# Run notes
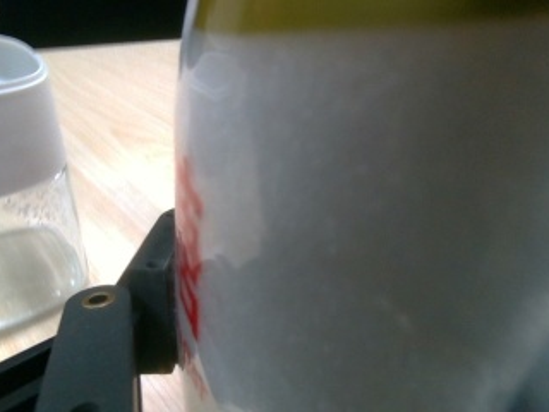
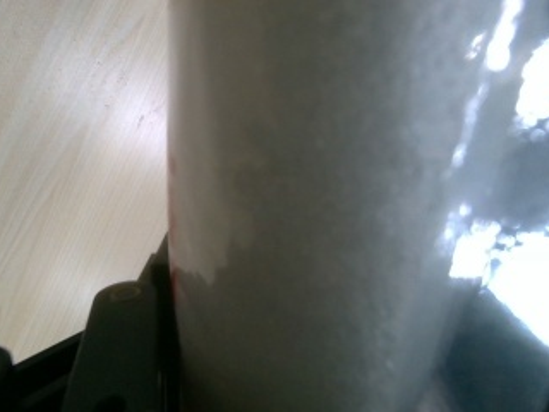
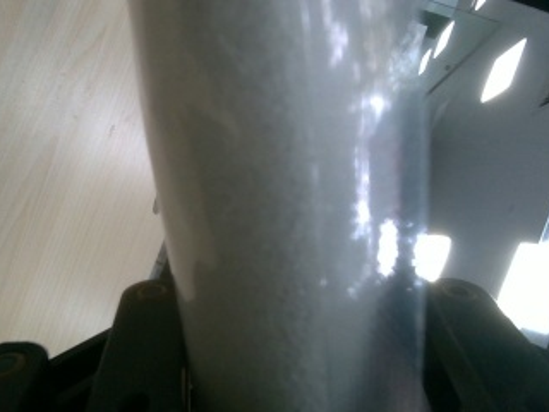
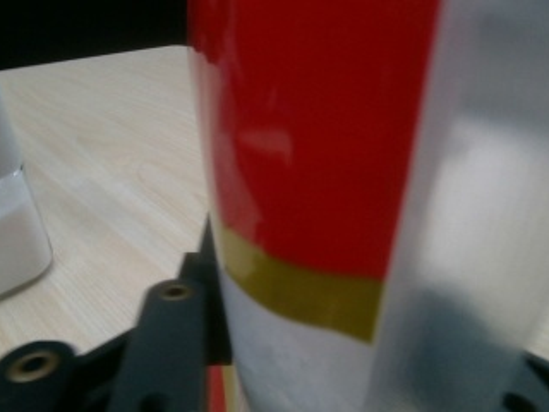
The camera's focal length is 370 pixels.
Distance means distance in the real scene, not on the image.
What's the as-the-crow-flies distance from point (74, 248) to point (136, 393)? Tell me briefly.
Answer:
approx 21.1 cm
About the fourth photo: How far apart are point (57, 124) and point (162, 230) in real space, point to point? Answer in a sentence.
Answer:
That's roughly 23.1 cm.
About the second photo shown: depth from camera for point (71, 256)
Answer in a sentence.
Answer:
The camera is 32.8 cm from point (71, 256).
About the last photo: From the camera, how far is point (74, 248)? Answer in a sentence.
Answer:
The depth is 22.8 cm.
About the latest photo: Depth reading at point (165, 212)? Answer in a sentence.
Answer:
It's 26.6 cm away.
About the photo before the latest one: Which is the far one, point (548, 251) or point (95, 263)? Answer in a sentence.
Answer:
The more distant is point (548, 251).
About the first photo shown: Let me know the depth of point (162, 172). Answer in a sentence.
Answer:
I'd estimate 28.0 cm.
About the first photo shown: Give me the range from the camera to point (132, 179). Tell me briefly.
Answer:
Close to 26.8 cm.
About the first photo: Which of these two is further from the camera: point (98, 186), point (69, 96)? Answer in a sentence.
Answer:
It would be point (69, 96).
